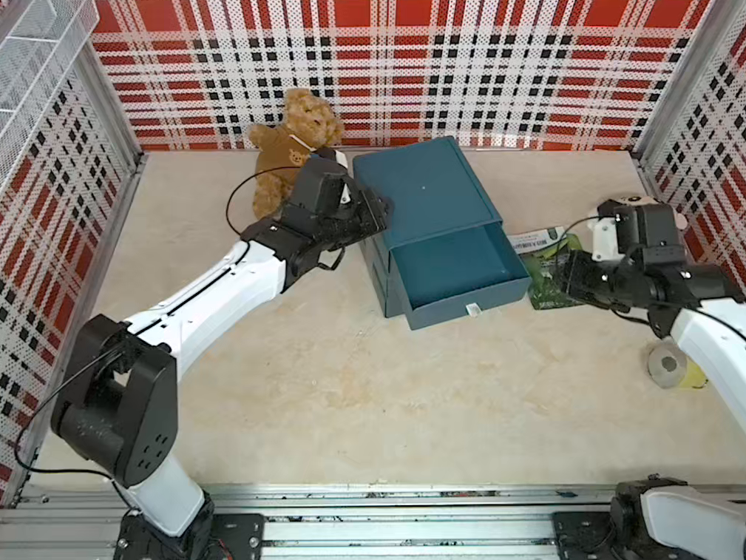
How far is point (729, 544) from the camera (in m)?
0.505
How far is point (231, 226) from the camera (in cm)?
64.9
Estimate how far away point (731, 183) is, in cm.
100.1
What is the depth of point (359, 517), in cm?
78.2
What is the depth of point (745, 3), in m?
0.953
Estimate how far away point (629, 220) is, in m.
0.646
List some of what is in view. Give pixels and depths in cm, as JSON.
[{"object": "teal drawer cabinet", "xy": [445, 245], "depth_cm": 81.1}, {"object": "brown teddy bear", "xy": [310, 123], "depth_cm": 111.7}]
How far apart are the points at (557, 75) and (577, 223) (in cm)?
54.9
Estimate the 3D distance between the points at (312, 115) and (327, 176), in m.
0.501
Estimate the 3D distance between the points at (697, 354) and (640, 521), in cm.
26.2
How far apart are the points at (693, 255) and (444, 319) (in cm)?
63.8
